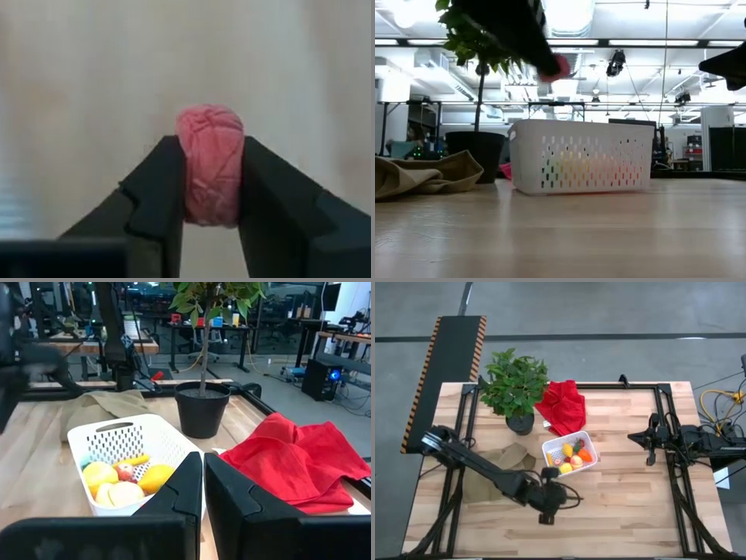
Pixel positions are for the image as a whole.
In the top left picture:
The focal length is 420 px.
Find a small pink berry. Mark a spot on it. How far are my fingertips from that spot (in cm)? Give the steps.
Where the fingertips would meet: pixel (206, 154), depth ~ 11.0 cm
Small pink berry: pixel (211, 162), depth ~ 9.2 cm
Forward = object depth - fingertip depth = 9.2 - 11.0 = -1.8 cm
Right of the fingertips ~ -0.1 cm
Down from the fingertips ~ -0.1 cm
Distance = sqrt(forward**2 + right**2 + down**2) = sqrt((-1.8)**2 + (-0.1)**2 + (-0.1)**2) = 1.8 cm
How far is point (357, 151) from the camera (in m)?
0.250
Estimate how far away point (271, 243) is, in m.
0.072
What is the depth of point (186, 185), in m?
0.090
